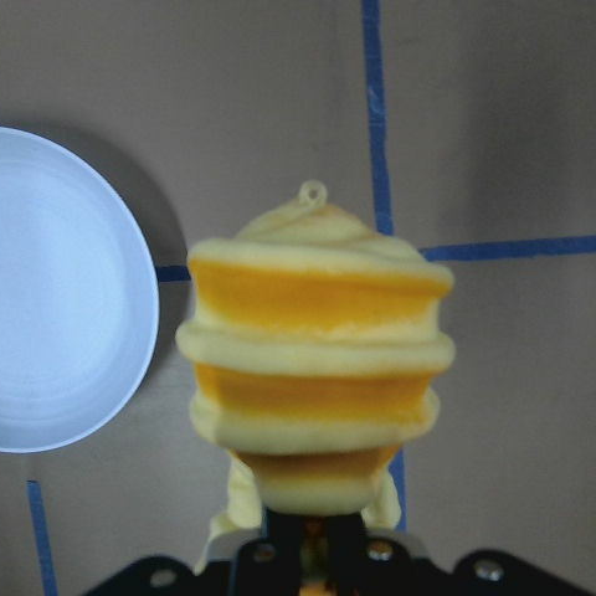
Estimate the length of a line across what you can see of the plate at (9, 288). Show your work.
True size ≈ 20.0 cm
Edge pixels: (10, 128), (10, 451)
Size in pixels = 451 - 128 = 323 px
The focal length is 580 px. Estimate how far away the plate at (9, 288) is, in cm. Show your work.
Depth = focal length * true size / size in pixels = 580 * 20.0 / 323 = 35.9 cm
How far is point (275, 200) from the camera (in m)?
0.347
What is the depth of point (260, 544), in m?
0.116
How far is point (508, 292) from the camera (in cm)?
34.1
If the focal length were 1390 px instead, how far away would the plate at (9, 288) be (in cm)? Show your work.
Depth = focal length * true size / size in pixels = 1390 * 20.0 / 323 = 86.1 cm
